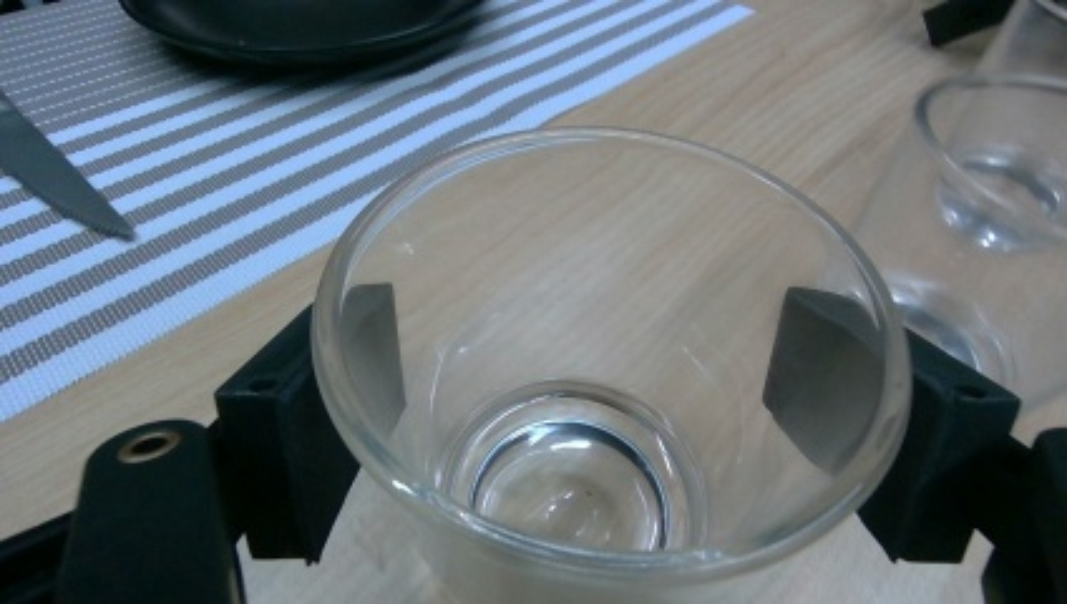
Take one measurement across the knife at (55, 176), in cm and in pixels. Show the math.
True size ~ 2.0 cm
Endpoints: (36, 195), (70, 162)
Size in pixels = sqrt((70 - 36)**2 + (195 - 162)**2) = 47 px
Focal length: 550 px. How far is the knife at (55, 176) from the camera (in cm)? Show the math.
Depth = focal length * true size / size in pixels = 550 * 2.0 / 47 = 23.4 cm
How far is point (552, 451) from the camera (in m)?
0.15
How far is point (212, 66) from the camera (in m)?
0.30
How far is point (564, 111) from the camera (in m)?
0.28
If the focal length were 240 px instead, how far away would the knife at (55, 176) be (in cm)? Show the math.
Depth = focal length * true size / size in pixels = 240 * 2.0 / 47 = 10.2 cm
